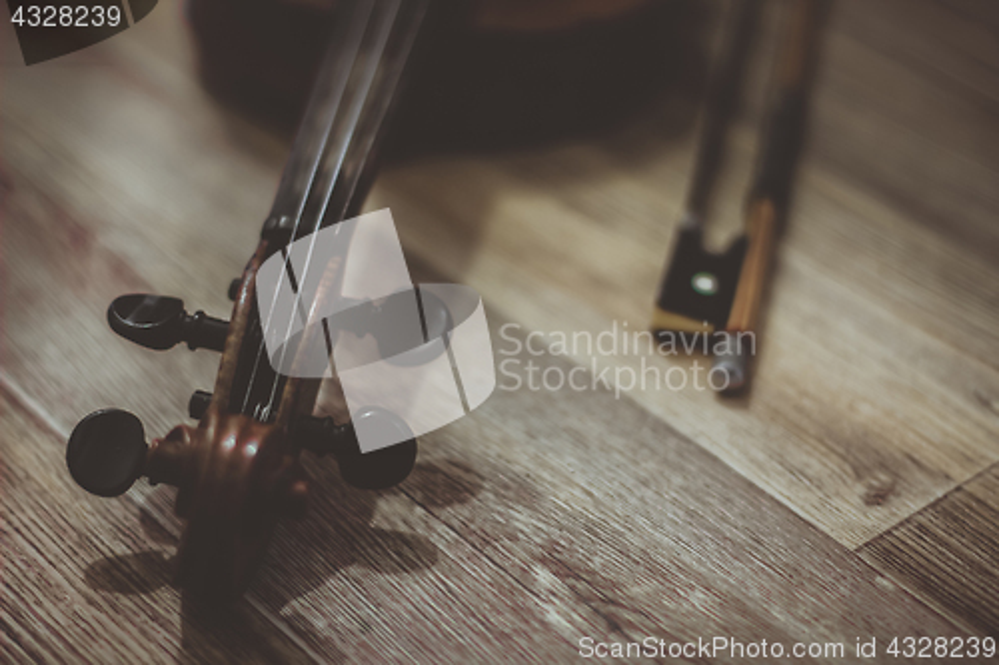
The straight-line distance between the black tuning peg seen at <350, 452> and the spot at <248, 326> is 5.1 centimeters.
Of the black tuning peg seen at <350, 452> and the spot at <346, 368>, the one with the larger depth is the spot at <346, 368>.
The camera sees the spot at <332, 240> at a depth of 37.3 centimeters.
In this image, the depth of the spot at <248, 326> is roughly 34.4 centimeters.
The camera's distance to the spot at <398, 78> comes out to 42.9 centimeters.
